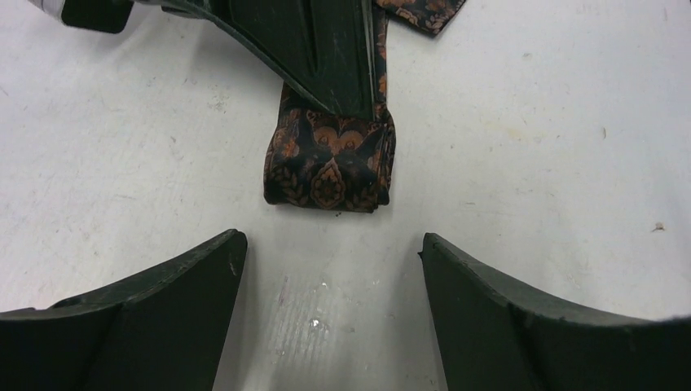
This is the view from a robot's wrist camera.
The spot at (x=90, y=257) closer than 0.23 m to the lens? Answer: yes
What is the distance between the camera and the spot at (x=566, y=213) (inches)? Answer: 6.1
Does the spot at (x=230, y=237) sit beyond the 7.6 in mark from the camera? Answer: no
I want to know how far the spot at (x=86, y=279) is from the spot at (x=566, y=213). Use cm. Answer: 21.3
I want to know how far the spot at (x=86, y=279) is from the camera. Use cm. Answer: 15.1
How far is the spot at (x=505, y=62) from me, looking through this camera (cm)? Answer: 18.9
